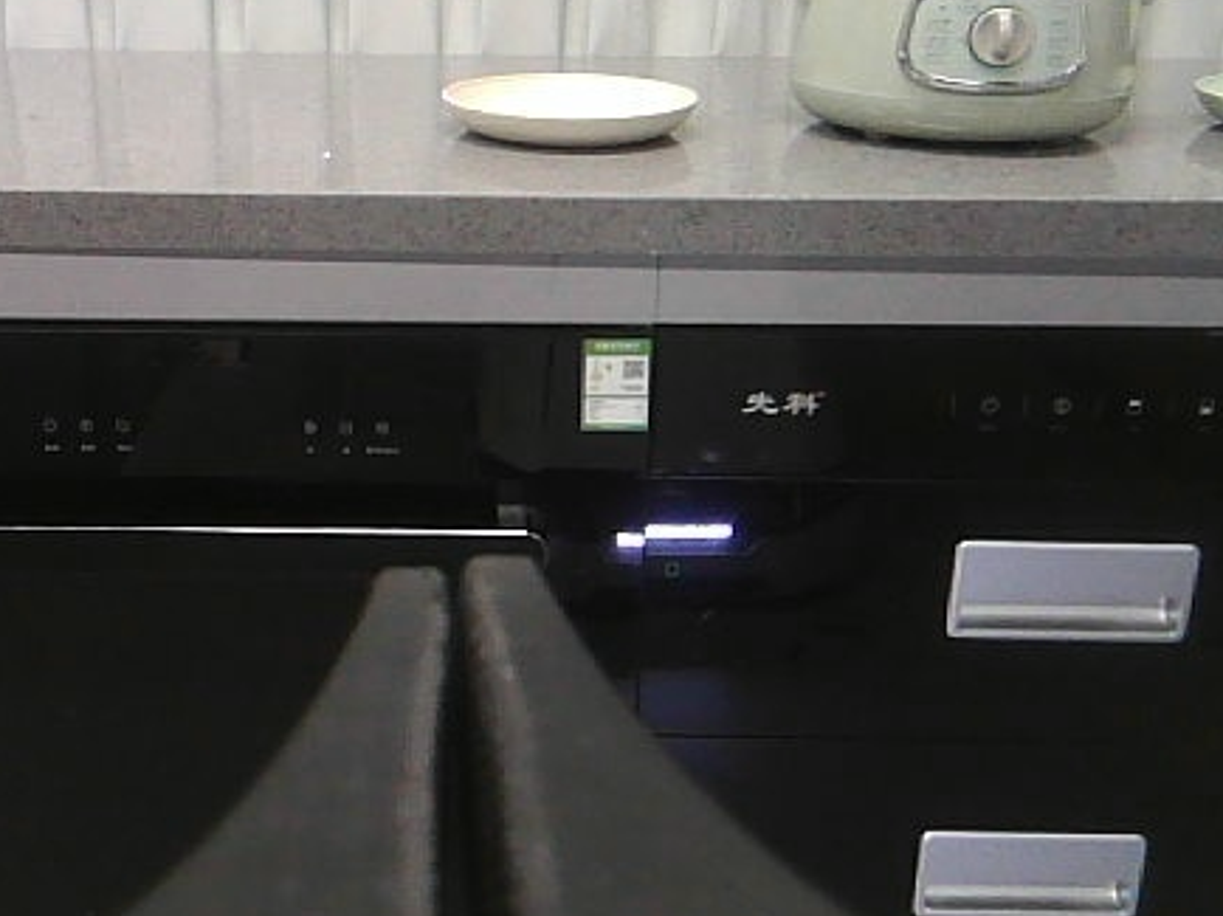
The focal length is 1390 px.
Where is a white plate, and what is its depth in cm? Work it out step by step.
Location: (559, 125)
Opposite edges: (452, 109), (694, 109)
Size in pixels = 694 - 452 = 242 px
Physical size: about 17.6 cm
Distance from the camera = focal length * physical size / size in pixels = 1390 * 17.6 / 242 = 101.1 cm
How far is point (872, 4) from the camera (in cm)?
97.9
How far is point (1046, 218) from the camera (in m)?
0.865
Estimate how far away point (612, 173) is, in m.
0.925
